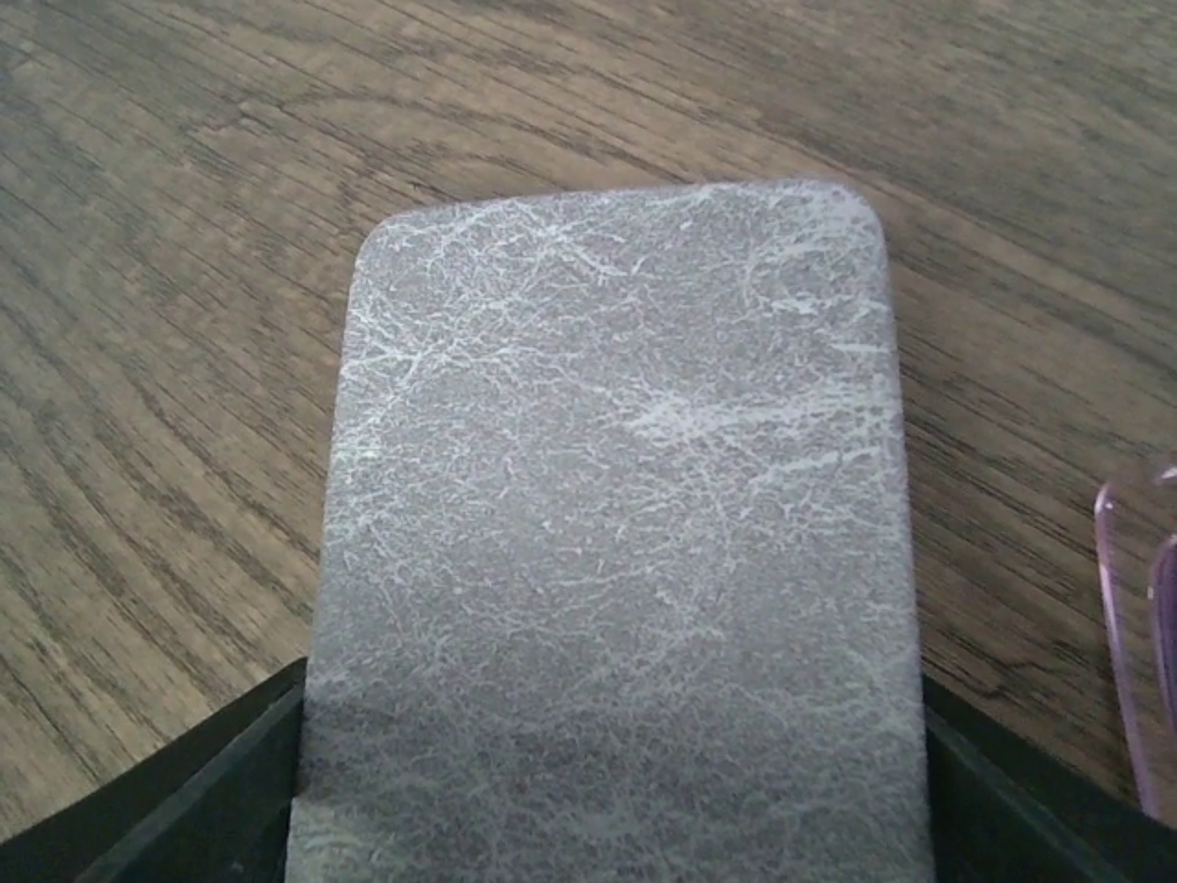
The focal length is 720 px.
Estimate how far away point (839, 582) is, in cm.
7.1
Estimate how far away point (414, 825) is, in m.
0.074
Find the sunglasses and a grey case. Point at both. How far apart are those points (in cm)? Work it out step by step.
Sunglasses: at (1126, 646), depth: about 9.5 cm
Grey case: at (607, 479), depth: about 7.8 cm
Gap across the image: about 7.4 cm
Depth gap = 9.5 - 7.8 = 1.7 cm
Total distance = sqrt(gap across the image^2 + depth gap^2) = sqrt(7.4^2 + 1.7^2) = 7.6 cm
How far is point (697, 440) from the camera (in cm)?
7.7
